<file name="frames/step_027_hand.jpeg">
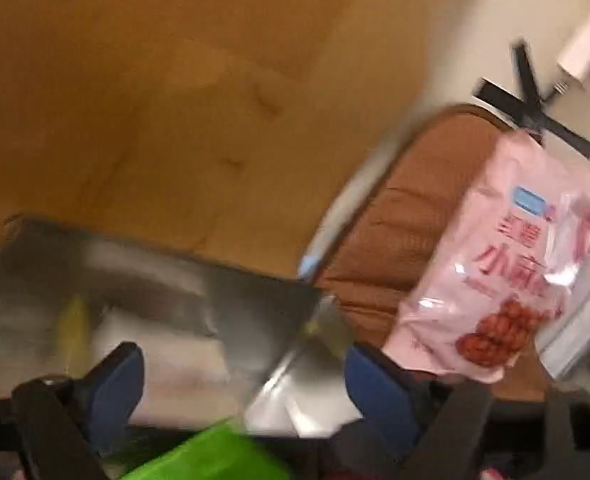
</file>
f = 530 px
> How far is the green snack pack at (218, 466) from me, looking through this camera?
18.2 cm
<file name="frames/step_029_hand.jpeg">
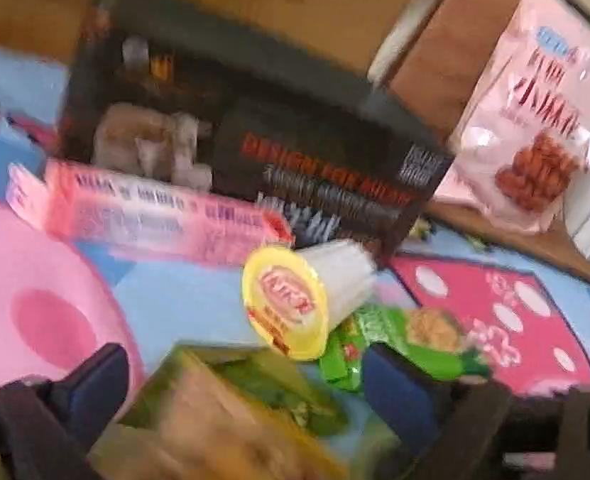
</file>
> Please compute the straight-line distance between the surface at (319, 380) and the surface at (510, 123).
34.5 cm
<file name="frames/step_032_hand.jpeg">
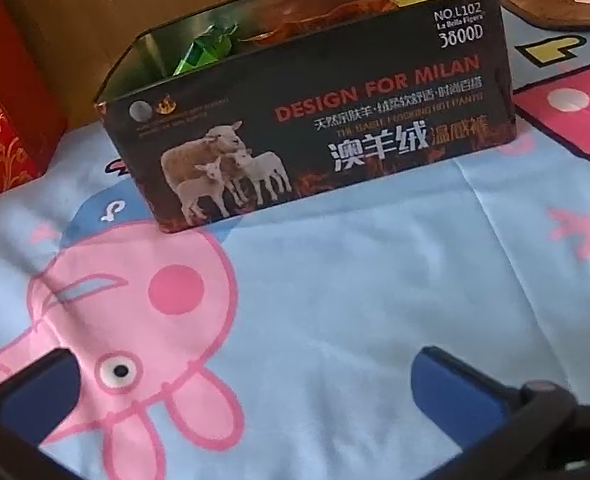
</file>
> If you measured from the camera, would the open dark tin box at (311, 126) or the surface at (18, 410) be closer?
the surface at (18, 410)
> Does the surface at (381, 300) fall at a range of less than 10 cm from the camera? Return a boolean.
false
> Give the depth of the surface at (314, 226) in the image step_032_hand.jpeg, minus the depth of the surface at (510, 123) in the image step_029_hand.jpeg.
-19.7 cm
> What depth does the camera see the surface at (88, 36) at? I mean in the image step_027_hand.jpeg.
28.6 cm
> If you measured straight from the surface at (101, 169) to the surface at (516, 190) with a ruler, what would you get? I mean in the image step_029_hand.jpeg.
40.1 cm
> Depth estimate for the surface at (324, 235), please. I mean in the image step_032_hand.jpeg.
24.3 cm
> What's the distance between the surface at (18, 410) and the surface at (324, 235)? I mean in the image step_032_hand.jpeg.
16.6 cm
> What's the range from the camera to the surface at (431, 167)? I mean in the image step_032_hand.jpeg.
25.8 cm
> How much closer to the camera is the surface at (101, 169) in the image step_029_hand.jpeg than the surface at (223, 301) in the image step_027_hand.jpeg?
6.5 cm
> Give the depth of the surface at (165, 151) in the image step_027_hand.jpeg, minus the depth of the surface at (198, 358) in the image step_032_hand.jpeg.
14.8 cm
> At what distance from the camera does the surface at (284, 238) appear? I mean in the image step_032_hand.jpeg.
25.0 cm
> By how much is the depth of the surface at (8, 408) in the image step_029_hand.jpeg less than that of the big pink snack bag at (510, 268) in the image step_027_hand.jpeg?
33.5 cm
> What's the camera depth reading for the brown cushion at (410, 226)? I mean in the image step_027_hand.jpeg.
46.2 cm
